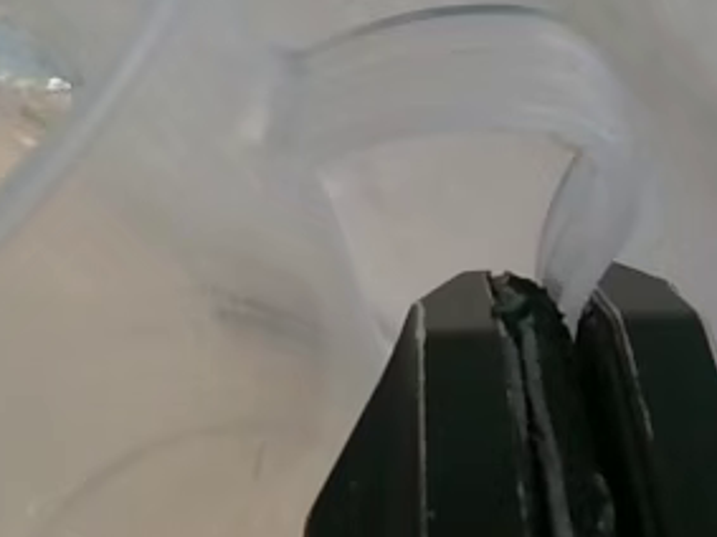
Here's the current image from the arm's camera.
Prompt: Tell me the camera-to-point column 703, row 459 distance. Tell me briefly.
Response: Around 6.1 cm.

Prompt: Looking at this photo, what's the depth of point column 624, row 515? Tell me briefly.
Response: Roughly 6.0 cm from the viewpoint.

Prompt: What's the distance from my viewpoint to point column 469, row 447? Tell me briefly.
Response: The camera is 6.3 cm from point column 469, row 447.

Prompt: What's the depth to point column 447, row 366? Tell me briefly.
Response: Depth: 6.9 cm.

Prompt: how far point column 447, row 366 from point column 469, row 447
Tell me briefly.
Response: I'd say 0.8 cm.

